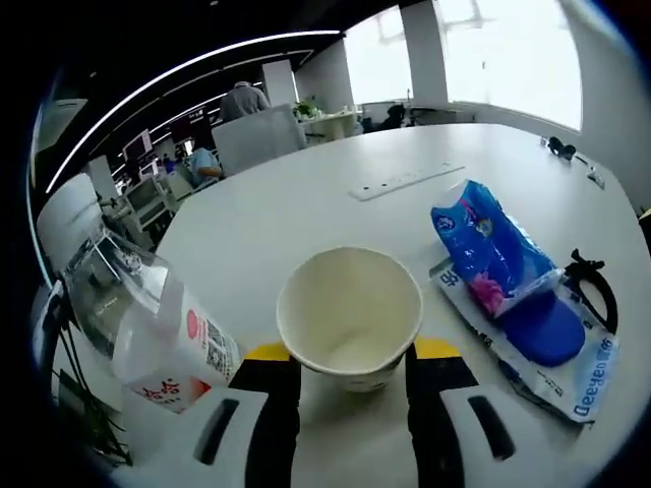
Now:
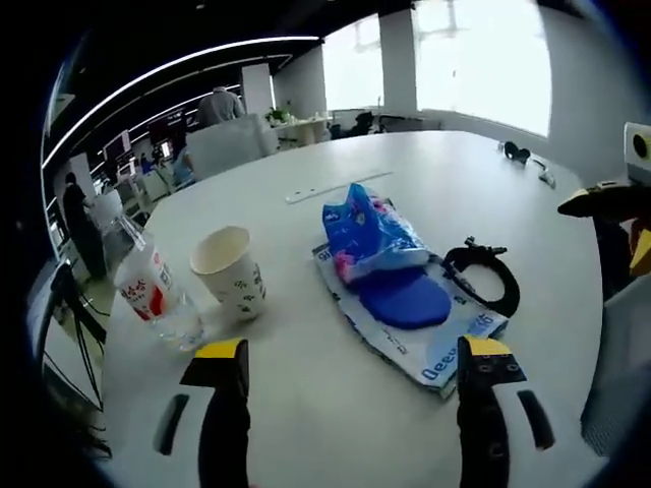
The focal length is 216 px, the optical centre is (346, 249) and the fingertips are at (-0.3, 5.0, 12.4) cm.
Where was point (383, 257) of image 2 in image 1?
[541, 286]
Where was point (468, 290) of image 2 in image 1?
[597, 314]
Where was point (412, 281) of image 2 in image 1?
[551, 308]
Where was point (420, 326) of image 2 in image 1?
[565, 360]
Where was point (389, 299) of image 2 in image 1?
[538, 333]
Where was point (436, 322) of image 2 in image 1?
[576, 353]
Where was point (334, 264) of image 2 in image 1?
[468, 291]
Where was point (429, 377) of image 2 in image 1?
[581, 414]
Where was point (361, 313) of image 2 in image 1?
[514, 355]
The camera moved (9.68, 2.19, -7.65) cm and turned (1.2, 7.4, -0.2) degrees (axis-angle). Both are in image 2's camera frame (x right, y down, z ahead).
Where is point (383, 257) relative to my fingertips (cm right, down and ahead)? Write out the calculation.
Match in image 1: (541, 286)
Lens distortion: too large to triangulate
Depth by eye ~ 20.6 cm
Right of the camera = (x - centre x) * depth / focal length = (383 - 346) * 20.6 / 216 = 3.5 cm
Down from the camera = (y - centre y) * depth / focal length = (257 - 249) * 20.6 / 216 = 0.8 cm
Offset = (right, down, depth) - fingertips = (3.5, 0.8, 20.6) - (-0.3, 5.0, 12.4) = (3.8, -4.2, 8.2) cm
Would closing now pinch that exact spot? no
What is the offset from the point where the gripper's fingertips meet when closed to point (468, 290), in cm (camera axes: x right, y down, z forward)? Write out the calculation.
Match in image 1: (597, 314)
Lens distortion: too large to triangulate
Depth by eye ~ 18.6 cm
Right of the camera ~ 12.1 cm
Down from the camera ~ 4.0 cm
Offset = (right, down, depth) - fingertips = (12.1, 4.0, 18.6) - (-0.3, 5.0, 12.4) = (12.4, -1.0, 6.2) cm
Would closing now pinch that exact spot? no
